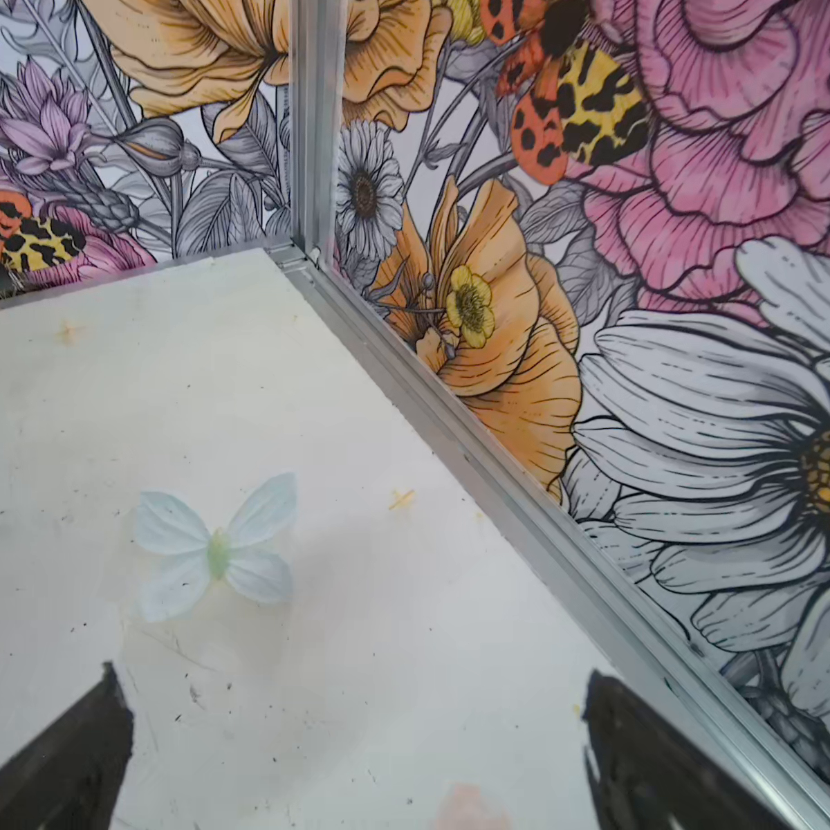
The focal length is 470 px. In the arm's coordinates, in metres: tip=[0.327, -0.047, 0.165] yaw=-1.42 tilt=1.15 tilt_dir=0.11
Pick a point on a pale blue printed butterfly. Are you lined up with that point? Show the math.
Pale blue printed butterfly: at (216, 547)
Spot straight below the gripper: (322, 785)
Gap right in the image ≈ -0.070 m
Gap up in the image ≈ 0.114 m
Image right, in the arm's axes = (cos(yaw), sin(yaw)) = (cos(-1.42), sin(-1.42)) = (0.150, -0.989)
Image up, in the arm's axes = (-sin(yaw), cos(yaw)) = (0.989, 0.150)
Move = gap right × image right + gap up × image up = -0.070 × (0.150, -0.989) + 0.114 × (0.989, 0.150) = (0.102, 0.086) m
Target = tip + move = (0.327, -0.047) + (0.102, 0.086) = (0.429, 0.039) m
Length of the move = √(0.102² + 0.086²) = 0.133 m
Lined up (within 0.02 m)? 0.133 ≥ 0.02, so no
